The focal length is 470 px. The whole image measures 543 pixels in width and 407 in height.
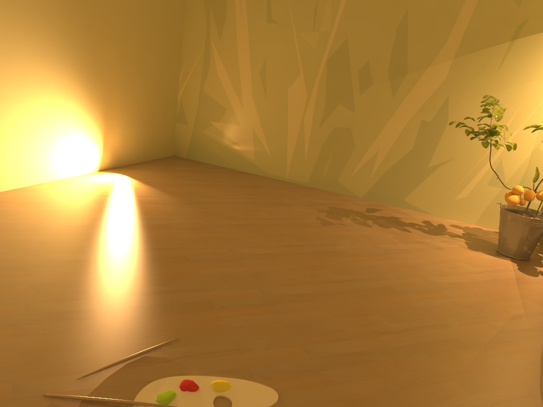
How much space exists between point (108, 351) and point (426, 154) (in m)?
2.50

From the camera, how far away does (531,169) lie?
2.96 meters

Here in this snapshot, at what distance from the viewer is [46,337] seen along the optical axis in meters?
1.35

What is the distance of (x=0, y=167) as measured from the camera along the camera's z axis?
245 centimetres

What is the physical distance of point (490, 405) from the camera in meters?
1.34

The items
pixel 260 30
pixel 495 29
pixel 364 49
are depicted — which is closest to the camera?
pixel 495 29

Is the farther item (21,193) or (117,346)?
(21,193)

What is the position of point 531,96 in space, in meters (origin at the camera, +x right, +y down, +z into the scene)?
(1.59, -0.66, 2.88)

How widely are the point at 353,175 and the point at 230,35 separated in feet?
4.59

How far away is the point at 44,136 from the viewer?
8.77 ft

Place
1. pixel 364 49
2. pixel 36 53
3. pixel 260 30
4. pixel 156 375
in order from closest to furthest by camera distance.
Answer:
pixel 156 375, pixel 36 53, pixel 364 49, pixel 260 30

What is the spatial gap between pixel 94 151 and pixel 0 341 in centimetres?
195

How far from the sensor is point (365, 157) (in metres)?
3.34

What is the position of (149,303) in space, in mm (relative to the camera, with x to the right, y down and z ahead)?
(-416, 344, 1609)

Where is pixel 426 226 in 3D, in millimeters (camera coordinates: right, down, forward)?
(976, 142, 2969)

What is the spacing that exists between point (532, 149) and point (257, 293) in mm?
2144

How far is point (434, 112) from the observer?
310 centimetres

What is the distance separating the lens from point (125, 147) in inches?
132

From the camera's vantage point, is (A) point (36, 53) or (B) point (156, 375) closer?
(B) point (156, 375)

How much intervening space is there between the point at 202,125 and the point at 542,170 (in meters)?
2.44

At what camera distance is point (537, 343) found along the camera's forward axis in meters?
1.72

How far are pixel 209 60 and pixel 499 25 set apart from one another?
2.02 meters
